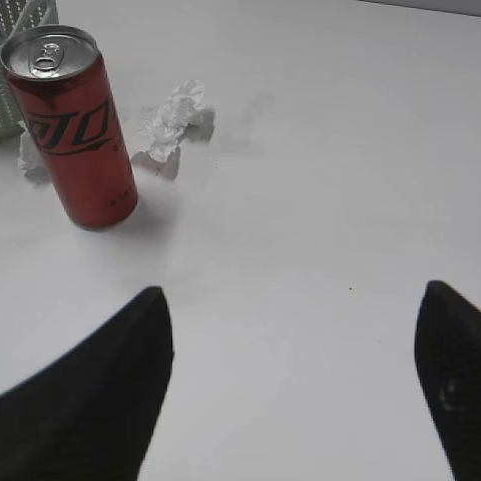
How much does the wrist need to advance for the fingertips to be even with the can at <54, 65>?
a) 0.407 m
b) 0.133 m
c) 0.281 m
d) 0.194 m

d

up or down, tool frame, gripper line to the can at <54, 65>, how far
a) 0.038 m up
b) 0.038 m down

a

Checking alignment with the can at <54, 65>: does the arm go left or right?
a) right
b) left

b

